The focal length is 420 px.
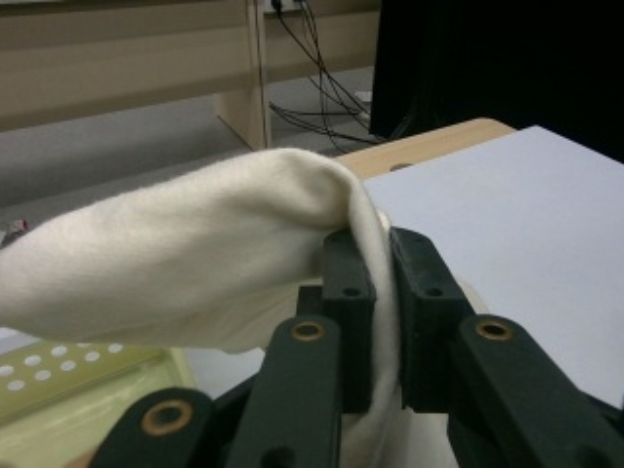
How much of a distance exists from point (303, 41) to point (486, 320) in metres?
1.813

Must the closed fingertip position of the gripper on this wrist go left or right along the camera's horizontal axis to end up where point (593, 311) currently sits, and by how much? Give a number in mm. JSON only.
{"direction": "right", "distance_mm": 229}

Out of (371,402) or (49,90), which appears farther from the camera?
(49,90)

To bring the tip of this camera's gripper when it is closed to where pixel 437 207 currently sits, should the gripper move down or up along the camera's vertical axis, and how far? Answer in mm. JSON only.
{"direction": "up", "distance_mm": 38}

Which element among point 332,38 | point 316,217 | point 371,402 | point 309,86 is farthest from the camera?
point 309,86

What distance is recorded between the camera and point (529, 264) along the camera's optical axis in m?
0.400

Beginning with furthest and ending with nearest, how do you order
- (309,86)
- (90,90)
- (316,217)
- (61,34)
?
(309,86) → (90,90) → (61,34) → (316,217)

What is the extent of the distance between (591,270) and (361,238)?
1.295 ft

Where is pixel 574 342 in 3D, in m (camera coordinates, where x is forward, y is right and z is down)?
(0.327, 0.212, 0.088)

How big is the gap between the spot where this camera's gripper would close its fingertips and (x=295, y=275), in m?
0.026

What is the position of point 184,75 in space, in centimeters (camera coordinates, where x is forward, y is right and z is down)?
(160.7, -47.3, -59.3)

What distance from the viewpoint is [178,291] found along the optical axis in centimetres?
11.5

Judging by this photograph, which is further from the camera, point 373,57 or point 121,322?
point 373,57

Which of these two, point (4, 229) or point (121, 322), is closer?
point (121, 322)

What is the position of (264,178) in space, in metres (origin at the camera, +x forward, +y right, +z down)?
(0.104, -0.011, -0.014)

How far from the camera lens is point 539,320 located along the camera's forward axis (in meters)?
0.344

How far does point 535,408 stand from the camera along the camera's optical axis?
2.01 inches

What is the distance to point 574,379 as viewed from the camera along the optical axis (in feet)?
0.988

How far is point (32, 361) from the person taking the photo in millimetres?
281

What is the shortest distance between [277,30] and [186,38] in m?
0.353

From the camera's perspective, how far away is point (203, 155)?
2.018 meters

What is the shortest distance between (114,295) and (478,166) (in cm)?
52.4

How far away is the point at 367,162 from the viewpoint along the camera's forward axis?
0.597 m

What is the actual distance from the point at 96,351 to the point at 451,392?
0.287 meters

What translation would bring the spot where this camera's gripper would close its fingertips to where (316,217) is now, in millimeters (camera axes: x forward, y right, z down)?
(1, -15, -12)

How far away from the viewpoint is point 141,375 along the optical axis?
312 millimetres

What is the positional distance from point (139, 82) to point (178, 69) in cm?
14.7
